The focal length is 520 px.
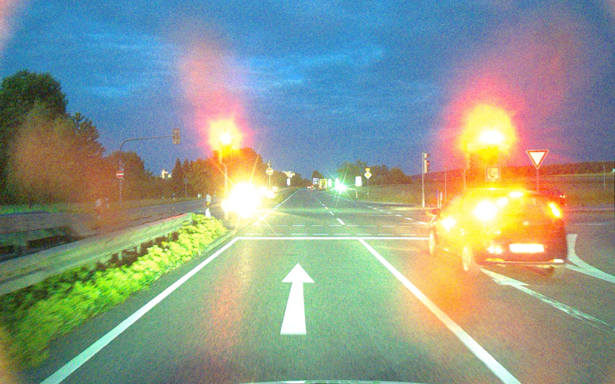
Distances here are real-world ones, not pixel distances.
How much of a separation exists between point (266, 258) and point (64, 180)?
35.7 m

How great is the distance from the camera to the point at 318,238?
49.4 feet

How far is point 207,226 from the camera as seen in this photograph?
522 inches

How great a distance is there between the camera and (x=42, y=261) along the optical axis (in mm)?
5563

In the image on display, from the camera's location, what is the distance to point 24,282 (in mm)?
5265

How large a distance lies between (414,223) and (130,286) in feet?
54.5

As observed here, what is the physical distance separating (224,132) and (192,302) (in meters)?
15.0

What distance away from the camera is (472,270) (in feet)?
28.8

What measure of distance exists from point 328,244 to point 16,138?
119 feet

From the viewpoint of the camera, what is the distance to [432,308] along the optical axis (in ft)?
21.4

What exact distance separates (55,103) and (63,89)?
1480 millimetres

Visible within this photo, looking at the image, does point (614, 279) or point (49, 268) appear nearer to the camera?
point (49, 268)

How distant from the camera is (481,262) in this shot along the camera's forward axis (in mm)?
8676

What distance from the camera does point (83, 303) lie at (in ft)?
18.9

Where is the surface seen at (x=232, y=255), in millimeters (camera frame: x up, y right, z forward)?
(-1369, -1735, 11158)

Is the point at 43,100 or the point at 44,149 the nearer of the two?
the point at 44,149

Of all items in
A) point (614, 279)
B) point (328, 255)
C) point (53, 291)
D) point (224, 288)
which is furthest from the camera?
point (328, 255)

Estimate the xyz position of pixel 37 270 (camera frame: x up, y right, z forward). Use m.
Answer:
(-0.84, -2.97, 5.59)

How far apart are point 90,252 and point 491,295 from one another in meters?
5.60

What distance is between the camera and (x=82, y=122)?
48.3 metres

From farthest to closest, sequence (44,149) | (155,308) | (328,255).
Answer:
(44,149) > (328,255) > (155,308)

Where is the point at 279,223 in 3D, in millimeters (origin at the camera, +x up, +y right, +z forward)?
(-1348, -1347, 21292)

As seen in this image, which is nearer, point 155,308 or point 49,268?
point 49,268
